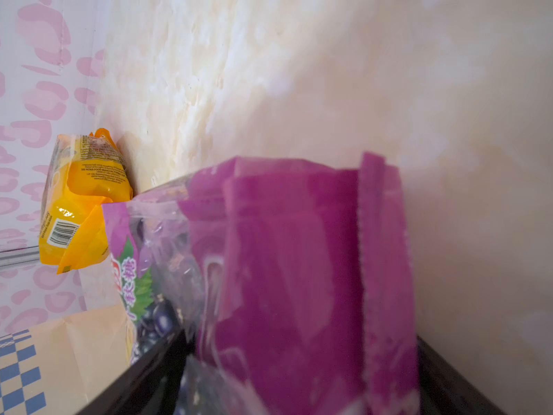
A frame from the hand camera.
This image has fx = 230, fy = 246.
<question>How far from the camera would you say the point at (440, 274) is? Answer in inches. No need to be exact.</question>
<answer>3 in.</answer>
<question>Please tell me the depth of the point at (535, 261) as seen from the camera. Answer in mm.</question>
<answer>66 mm.</answer>
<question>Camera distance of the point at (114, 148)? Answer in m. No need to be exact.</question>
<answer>0.30 m.</answer>
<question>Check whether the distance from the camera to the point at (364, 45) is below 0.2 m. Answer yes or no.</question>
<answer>Yes.</answer>
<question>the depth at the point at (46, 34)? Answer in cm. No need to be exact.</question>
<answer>32 cm.</answer>
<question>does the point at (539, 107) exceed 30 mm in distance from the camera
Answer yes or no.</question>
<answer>Yes.</answer>
